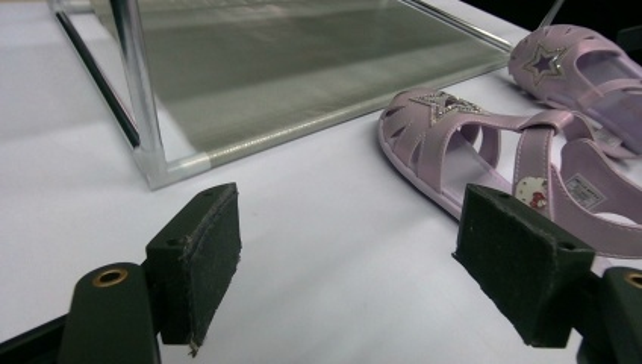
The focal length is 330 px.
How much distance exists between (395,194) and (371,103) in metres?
0.10

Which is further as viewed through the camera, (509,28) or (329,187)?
(509,28)

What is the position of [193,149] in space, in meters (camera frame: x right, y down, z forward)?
(-0.081, -0.021, 0.209)

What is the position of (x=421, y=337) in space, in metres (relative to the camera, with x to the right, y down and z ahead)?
(0.046, 0.072, 0.151)

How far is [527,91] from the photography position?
0.35 m

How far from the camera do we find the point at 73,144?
19.5 centimetres

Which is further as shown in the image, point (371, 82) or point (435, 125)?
point (371, 82)

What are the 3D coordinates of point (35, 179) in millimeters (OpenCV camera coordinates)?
(-153, -1, 175)

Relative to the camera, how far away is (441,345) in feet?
0.49

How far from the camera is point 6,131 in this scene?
195mm

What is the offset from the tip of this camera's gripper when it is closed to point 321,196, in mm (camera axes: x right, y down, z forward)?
(-9, 1, 89)

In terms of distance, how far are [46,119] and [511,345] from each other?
296mm

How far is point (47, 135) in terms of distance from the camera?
19.8cm

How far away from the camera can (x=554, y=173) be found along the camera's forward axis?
15.5 centimetres

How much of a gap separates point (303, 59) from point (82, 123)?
19.5 centimetres

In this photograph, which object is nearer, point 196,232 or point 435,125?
point 196,232

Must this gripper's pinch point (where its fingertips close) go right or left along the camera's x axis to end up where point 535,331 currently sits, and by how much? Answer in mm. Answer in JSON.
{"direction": "right", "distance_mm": 37}

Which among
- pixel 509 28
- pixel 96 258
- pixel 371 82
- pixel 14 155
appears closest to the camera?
pixel 96 258

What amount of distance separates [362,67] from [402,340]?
10.30 inches

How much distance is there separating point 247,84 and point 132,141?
108 mm

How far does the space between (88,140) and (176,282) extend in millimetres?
180

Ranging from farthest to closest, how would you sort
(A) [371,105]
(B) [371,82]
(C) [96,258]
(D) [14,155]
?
1. (B) [371,82]
2. (A) [371,105]
3. (D) [14,155]
4. (C) [96,258]

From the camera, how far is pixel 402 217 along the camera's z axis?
201 mm

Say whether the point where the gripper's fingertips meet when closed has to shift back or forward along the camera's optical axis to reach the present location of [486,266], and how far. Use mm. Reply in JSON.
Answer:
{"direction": "back", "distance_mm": 27}

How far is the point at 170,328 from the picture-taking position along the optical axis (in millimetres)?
69

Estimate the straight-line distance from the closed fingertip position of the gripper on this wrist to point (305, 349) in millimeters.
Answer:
71

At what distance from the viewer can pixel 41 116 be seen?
20.9 centimetres
